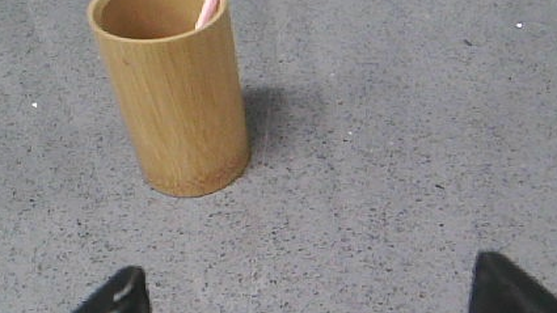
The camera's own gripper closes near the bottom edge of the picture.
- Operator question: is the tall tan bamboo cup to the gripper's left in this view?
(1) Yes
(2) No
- 1
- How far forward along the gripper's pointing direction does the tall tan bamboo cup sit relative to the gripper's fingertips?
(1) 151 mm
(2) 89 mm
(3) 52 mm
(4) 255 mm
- 4
